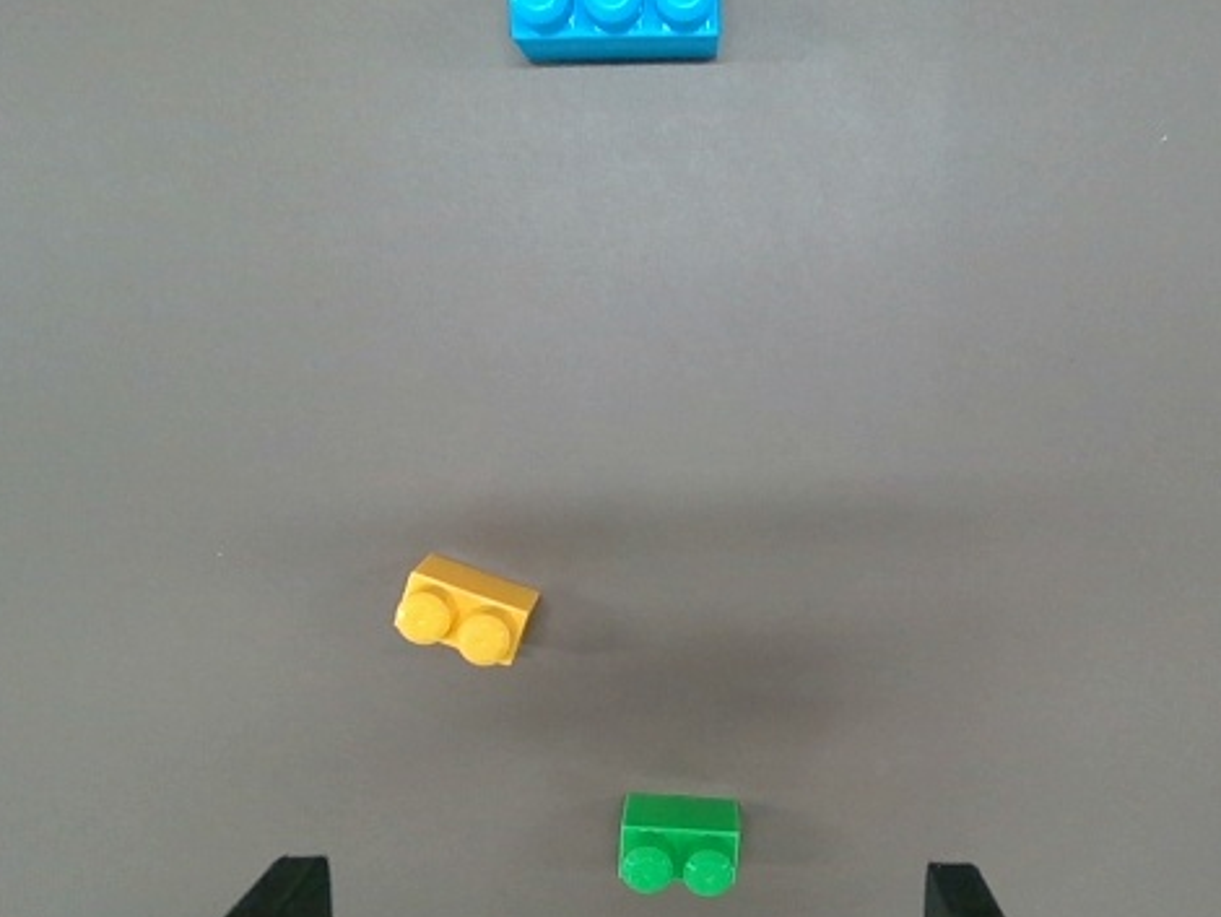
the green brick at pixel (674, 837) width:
6.1 cm
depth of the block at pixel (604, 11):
44.1 cm
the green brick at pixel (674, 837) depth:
52.7 cm
